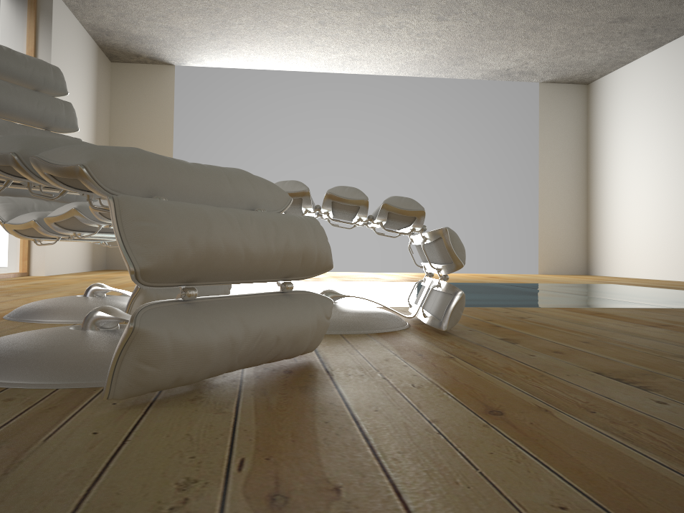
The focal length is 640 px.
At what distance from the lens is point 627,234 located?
7291 millimetres

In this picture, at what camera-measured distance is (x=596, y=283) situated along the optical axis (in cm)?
547

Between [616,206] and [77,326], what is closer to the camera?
[77,326]

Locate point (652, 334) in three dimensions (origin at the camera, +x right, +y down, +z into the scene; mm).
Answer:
(905, 227, 1872)

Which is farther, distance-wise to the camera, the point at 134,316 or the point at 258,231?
the point at 258,231

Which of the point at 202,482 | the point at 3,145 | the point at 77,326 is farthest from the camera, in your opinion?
the point at 77,326

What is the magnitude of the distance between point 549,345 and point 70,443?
1209 mm

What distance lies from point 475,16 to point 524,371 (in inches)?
208

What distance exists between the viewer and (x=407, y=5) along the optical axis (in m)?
5.60

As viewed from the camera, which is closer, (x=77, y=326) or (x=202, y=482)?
(x=202, y=482)

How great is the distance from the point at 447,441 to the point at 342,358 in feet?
1.99

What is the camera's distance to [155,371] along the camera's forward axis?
896mm

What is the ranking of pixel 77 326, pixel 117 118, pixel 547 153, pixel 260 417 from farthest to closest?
1. pixel 547 153
2. pixel 117 118
3. pixel 77 326
4. pixel 260 417

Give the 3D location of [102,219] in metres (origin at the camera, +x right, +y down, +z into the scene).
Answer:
(-0.72, -0.11, 1.89)

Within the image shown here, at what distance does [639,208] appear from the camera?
7041 mm

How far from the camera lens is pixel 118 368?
0.88 meters

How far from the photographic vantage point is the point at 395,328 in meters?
1.88

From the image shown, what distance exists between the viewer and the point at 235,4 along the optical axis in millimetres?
5624

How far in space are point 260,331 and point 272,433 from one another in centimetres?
32

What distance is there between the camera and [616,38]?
6.40 meters

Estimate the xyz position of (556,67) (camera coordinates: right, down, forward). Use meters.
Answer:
(2.53, -2.22, 7.43)

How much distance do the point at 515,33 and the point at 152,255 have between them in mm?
6180

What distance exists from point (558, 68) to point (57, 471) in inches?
306
